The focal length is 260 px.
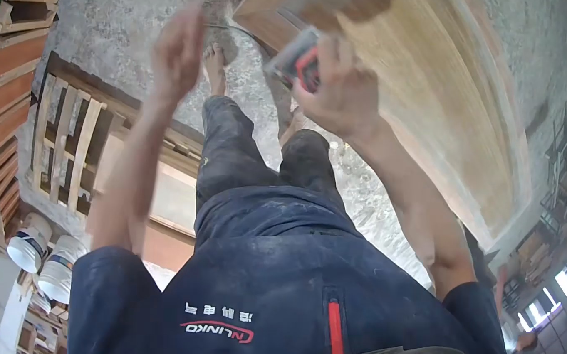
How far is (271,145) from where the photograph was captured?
4.258ft

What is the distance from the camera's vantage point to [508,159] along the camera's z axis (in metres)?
0.708

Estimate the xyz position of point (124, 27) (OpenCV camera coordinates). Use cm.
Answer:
(-70.2, -64.9, 82.4)

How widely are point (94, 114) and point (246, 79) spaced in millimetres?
740

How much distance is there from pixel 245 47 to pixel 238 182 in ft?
2.414

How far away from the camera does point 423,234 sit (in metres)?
0.298

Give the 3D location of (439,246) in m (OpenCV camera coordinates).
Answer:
(0.206, 0.094, 0.284)

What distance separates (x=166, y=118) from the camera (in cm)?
30.8

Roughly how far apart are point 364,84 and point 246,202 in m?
0.294

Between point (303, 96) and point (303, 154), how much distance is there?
0.407m

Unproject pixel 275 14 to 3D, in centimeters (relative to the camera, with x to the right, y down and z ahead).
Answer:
(-1.3, -27.2, 36.7)

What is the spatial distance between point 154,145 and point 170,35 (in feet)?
0.488

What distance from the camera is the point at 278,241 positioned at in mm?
296

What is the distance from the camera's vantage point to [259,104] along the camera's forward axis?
116.9 cm

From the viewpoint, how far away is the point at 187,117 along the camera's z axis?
1140 mm

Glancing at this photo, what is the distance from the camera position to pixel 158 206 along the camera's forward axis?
1189 mm

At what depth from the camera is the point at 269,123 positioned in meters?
1.224

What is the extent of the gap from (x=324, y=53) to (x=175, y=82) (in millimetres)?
196
